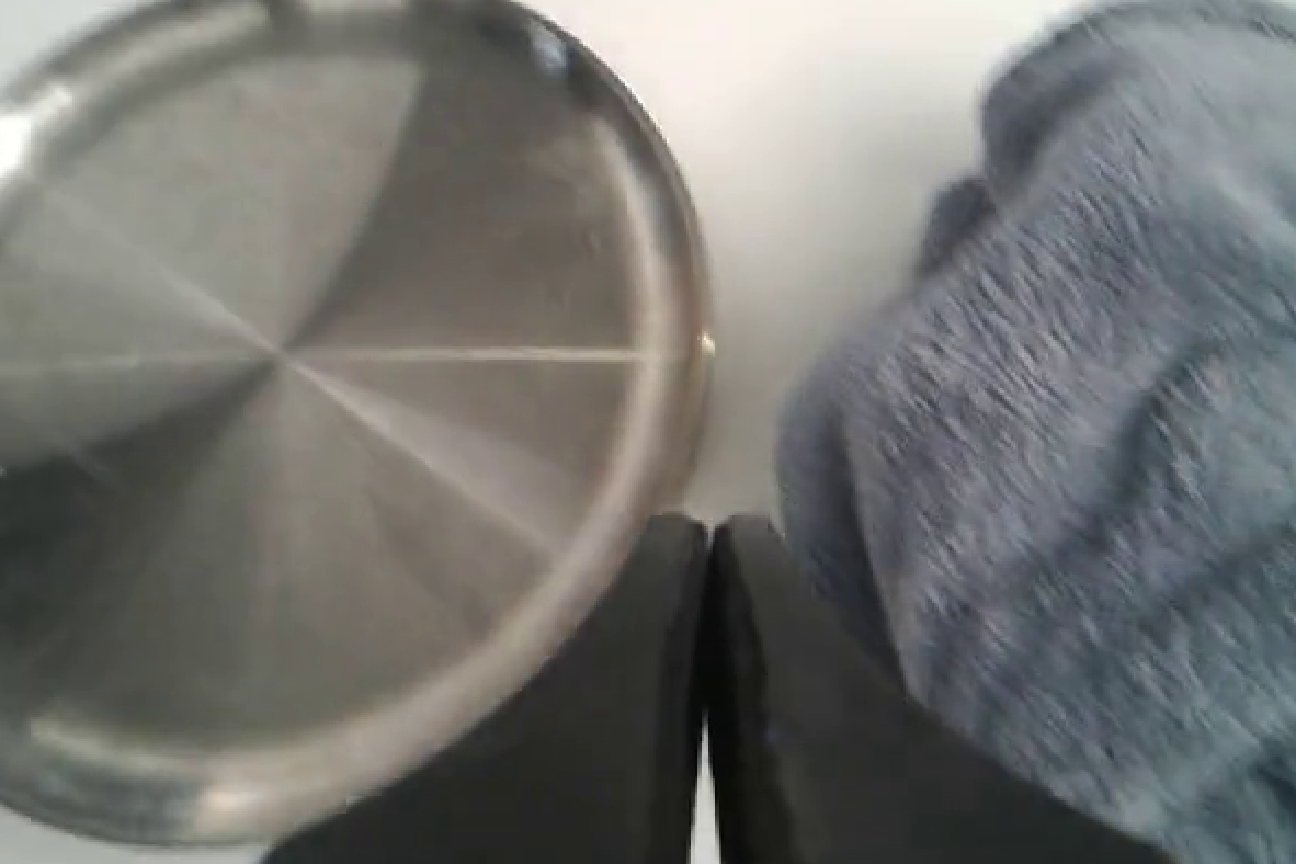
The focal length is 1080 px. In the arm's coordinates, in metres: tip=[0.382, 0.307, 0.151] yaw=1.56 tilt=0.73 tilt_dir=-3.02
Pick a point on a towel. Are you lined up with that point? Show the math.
Towel: at (1088, 479)
Going straight down, the gripper lands at: (760, 713)
Offset right in the image ≈ 0.061 m
Offset up in the image ≈ 0.036 m
Image right, in the arm's axes = (cos(yaw), sin(yaw)) = (cos(1.56), sin(1.56)) = (0.011, 1.000)
Image up, in the arm's axes = (-sin(yaw), cos(yaw)) = (-1.000, 0.011)
Move = offset right * image right + offset up * image up = 0.061 * (0.011, 1.000) + 0.036 * (-1.000, 0.011) = (-0.035, 0.061) m
Target = tip + move = (0.382, 0.307) + (-0.035, 0.061) = (0.347, 0.368) m
Length of the move = sqrt((-0.035)^2 + 0.061^2) = 0.070 m
Lined up (within 0.02 m)? 0.070 >= 0.02, so no
